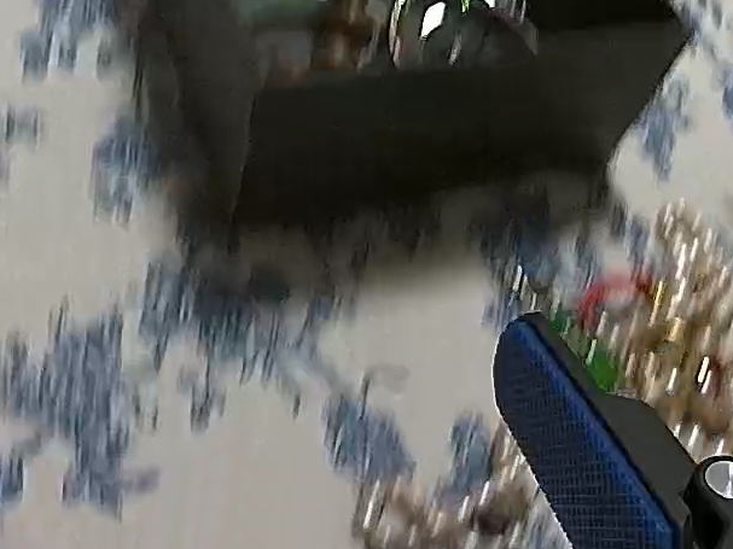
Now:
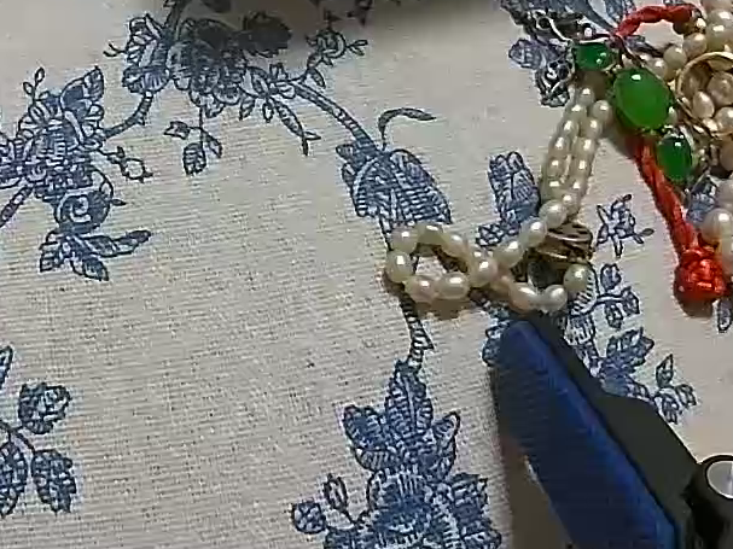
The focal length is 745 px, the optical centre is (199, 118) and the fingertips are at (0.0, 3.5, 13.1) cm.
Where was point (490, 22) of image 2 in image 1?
[470, 281]
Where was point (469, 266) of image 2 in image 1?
[423, 520]
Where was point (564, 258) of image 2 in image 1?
[504, 522]
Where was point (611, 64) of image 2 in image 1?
[573, 330]
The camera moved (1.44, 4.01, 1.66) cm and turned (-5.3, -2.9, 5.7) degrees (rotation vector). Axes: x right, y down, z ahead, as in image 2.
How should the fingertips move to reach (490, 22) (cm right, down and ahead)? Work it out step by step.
In image 1: (470, 281)
Lens distortion: too large to triangulate
Depth by eye ≈ 16.1 cm
Right of the camera ≈ 6.7 cm
Down from the camera ≈ -2.2 cm
From the fingertips = (right, down, depth) - fingertips = (6.7, -2.2, 16.1) - (0.0, 3.5, 13.1) = (6.7, -5.7, 3.0) cm
Between the fingers? no
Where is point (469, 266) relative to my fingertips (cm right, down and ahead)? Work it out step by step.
In image 1: (423, 520)
Lens distortion: too large to triangulate
Depth by eye ≈ 12.2 cm
Right of the camera ≈ 4.7 cm
Down from the camera ≈ 2.6 cm
From the fingertips = (right, down, depth) - fingertips = (4.7, 2.6, 12.2) - (0.0, 3.5, 13.1) = (4.7, -0.9, -0.9) cm
Between the fingers? maybe
